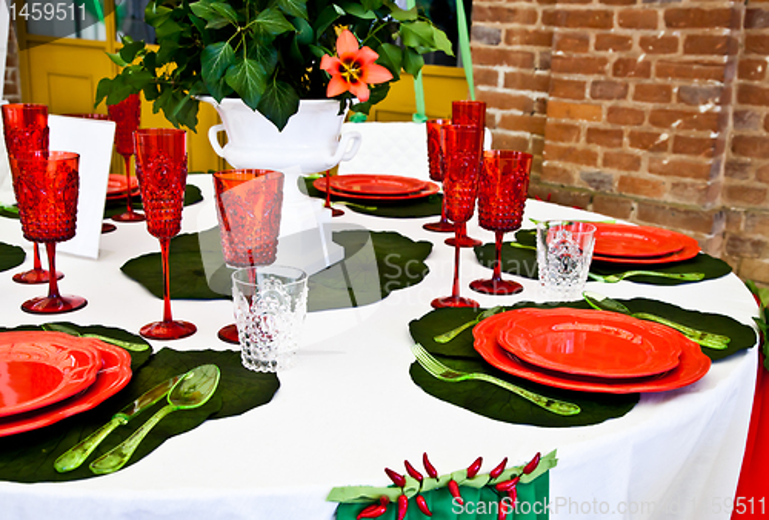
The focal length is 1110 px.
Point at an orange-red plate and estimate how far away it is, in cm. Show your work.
Location: (588, 342)
Opposite edges: (500, 331), (679, 354)
Size in pixels = sqrt((679 - 500)^2 + (354 - 331)^2) = 180 px
Real size ≈ 21.5 cm
Distance from the camera = focal length * real size / size in pixels = 1110 * 21.5 / 180 = 132.6 cm
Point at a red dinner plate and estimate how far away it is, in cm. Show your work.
Location: (589, 385)
Opposite edges: (476, 348), (706, 373)
Size in pixels = sqrt((706 - 476)^2 + (373 - 348)^2) = 231 px
Real size ≈ 26.5 cm
Distance from the camera = focal length * real size / size in pixels = 1110 * 26.5 / 231 = 127.3 cm
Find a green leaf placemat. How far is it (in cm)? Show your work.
Location: (325, 283)
Opposite edges: (125, 271), (426, 268)
Size in pixels = sqrt((426 - 125)^2 + (271 - 268)^2) = 301 px
Real size ≈ 45.1 cm
Distance from the camera = focal length * real size / size in pixels = 1110 * 45.1 / 301 = 166.3 cm
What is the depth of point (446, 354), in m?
1.32
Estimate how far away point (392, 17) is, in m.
1.67
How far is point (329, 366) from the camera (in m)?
1.31
